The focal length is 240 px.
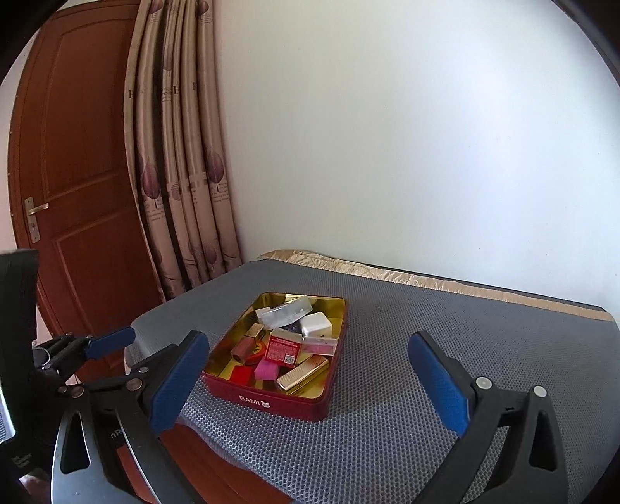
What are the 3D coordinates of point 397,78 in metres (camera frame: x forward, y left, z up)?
(0.436, -0.222, 0.465)

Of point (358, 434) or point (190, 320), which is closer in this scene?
point (358, 434)

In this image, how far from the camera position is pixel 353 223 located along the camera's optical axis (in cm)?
67.7

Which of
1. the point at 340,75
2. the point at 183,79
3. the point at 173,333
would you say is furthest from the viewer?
the point at 183,79

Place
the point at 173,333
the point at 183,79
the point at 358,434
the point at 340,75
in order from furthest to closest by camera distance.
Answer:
the point at 183,79
the point at 340,75
the point at 173,333
the point at 358,434

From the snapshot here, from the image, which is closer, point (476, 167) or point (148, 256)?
point (476, 167)

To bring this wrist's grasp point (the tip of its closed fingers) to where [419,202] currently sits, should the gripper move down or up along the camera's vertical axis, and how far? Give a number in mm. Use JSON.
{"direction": "up", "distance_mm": 190}

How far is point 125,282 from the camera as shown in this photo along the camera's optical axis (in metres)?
0.733

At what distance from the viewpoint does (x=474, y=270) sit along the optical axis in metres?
0.503

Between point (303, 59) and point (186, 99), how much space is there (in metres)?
0.485

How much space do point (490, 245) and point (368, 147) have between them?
402mm

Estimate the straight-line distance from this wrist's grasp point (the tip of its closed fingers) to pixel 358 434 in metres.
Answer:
0.210

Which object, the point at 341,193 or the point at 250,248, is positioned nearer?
the point at 341,193

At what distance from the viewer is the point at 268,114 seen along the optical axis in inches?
27.45

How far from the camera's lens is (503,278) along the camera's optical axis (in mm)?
454

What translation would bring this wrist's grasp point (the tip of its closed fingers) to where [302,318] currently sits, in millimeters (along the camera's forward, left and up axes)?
(283, 12, -60)

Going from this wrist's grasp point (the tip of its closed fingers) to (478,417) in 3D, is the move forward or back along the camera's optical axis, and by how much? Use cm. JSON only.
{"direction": "back", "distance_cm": 7.9}

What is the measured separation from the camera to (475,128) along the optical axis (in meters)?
0.385

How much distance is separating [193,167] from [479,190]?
943mm

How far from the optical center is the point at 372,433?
0.231 metres

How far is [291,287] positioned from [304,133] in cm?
46.4

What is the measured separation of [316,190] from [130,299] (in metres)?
0.831

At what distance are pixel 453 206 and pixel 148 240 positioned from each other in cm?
97.4

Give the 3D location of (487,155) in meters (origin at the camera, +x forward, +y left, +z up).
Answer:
(0.394, -0.411, 0.249)

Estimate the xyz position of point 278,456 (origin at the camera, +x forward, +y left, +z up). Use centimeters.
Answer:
(20.8, 3.6, -22.3)

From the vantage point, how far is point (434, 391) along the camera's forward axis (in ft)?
0.267

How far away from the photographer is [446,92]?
38.7cm
